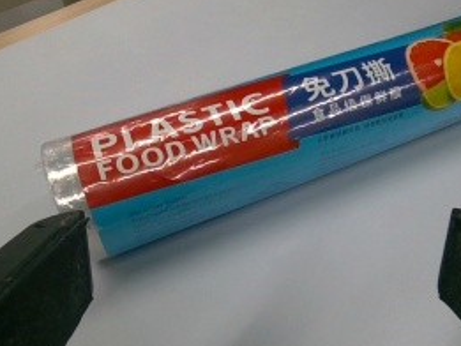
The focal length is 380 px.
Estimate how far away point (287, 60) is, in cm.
31.1
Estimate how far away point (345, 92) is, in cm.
18.4
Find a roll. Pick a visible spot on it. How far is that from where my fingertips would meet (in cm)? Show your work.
Where the fingertips would meet: pixel (255, 228), depth ≈ 11.4 cm
Roll: pixel (306, 124), depth ≈ 18.1 cm
Ahead = object depth - fingertip depth = 18.1 - 11.4 = 6.7 cm
Right of the fingertips ≈ 3.0 cm
Down from the fingertips ≈ -4.5 cm
Total distance = sqrt(ahead^2 + right^2 + down^2) = sqrt(6.7^2 + 3.0^2 + (-4.5)^2) = 8.6 cm
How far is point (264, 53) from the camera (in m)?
0.321
